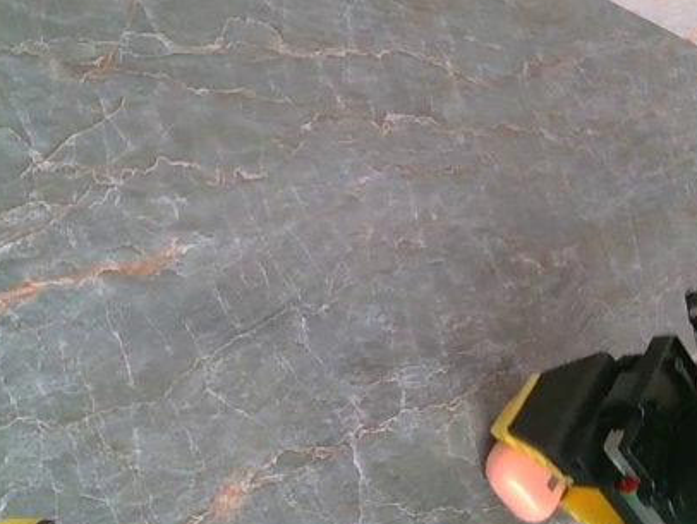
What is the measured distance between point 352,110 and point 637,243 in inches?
9.00

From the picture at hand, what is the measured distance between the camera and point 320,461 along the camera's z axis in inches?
11.54

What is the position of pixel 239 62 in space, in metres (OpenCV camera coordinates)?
(-0.051, -0.093, 0.327)

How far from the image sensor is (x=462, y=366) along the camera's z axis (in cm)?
34.7

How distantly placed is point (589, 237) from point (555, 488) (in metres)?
0.171

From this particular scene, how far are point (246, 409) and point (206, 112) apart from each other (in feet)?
0.438

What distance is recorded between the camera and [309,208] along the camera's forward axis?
0.325m

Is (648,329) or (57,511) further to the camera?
(648,329)

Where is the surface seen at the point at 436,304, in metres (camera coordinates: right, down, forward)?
(0.046, 0.022, 0.349)

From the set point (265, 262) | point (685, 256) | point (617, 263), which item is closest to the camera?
point (265, 262)

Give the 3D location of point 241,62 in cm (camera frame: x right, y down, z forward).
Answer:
(-5.0, -9.4, 32.8)

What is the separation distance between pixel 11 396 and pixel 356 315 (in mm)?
149

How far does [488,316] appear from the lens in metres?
0.366

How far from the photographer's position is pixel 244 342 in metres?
0.291

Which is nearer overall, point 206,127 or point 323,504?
point 323,504

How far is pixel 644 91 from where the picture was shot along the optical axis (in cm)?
50.5

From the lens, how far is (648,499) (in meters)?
0.250

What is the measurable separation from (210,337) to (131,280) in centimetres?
3.9

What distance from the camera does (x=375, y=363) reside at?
321mm

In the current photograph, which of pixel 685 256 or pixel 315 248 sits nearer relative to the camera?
pixel 315 248

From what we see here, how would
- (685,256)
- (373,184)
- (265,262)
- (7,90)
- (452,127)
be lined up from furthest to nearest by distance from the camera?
(685,256)
(452,127)
(373,184)
(265,262)
(7,90)

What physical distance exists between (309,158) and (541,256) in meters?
0.157

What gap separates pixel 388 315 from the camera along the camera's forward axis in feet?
1.089
